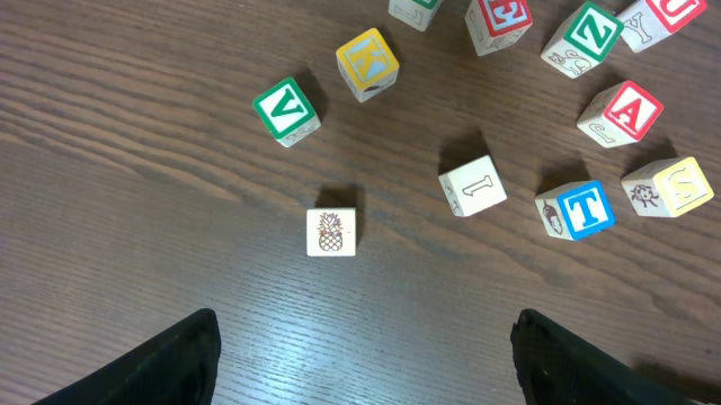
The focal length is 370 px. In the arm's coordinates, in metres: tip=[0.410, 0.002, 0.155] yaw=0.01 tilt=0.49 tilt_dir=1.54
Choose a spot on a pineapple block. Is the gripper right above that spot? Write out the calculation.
Pineapple block: at (329, 221)
Spot straight below the gripper: (355, 258)
Error right in the picture ≈ -0.017 m
Error up in the picture ≈ 0.026 m
Picture right, in the arm's axes = (cos(yaw), sin(yaw)) = (cos(0.01), sin(0.01)) = (1.000, 0.010)
Picture up, in the arm's axes = (-sin(yaw), cos(yaw)) = (-0.010, 1.000)
Move = error right · picture right + error up · picture up = -0.017 · (1.000, 0.010) + 0.026 · (-0.010, 1.000) = (-0.017, 0.026) m
Goal = tip + move = (0.410, 0.002) + (-0.017, 0.026) = (0.393, 0.028) m
Distance to move = √((-0.017)² + 0.026²) = 0.031 m
Lined up (within 0.02 m)? 0.031 ≥ 0.02, so no
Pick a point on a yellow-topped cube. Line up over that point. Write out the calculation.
Yellow-topped cube: at (368, 65)
Spot straight below the gripper: (355, 258)
Error right in the picture ≈ 0.006 m
Error up in the picture ≈ 0.124 m
Picture right, in the arm's axes = (cos(yaw), sin(yaw)) = (cos(0.01), sin(0.01)) = (1.000, 0.010)
Picture up, in the arm's axes = (-sin(yaw), cos(yaw)) = (-0.010, 1.000)
Move = error right · picture right + error up · picture up = 0.006 · (1.000, 0.010) + 0.124 · (-0.010, 1.000) = (0.005, 0.124) m
Goal = tip + move = (0.410, 0.002) + (0.005, 0.124) = (0.415, 0.126) m
Distance to move = √(0.005² + 0.124²) = 0.124 m
Lined up to begin with (within 0.02 m)? 0.124 ≥ 0.02, so no
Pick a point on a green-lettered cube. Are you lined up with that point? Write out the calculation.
Green-lettered cube: at (284, 108)
Spot straight below the gripper: (355, 258)
Error right in the picture ≈ -0.046 m
Error up in the picture ≈ 0.096 m
Picture right, in the arm's axes = (cos(yaw), sin(yaw)) = (cos(0.01), sin(0.01)) = (1.000, 0.010)
Picture up, in the arm's axes = (-sin(yaw), cos(yaw)) = (-0.010, 1.000)
Move = error right · picture right + error up · picture up = -0.046 · (1.000, 0.010) + 0.096 · (-0.010, 1.000) = (-0.047, 0.096) m
Goal = tip + move = (0.410, 0.002) + (-0.047, 0.096) = (0.363, 0.098) m
Distance to move = √((-0.047)² + 0.096²) = 0.107 m
Lined up (within 0.02 m)? 0.107 ≥ 0.02, so no
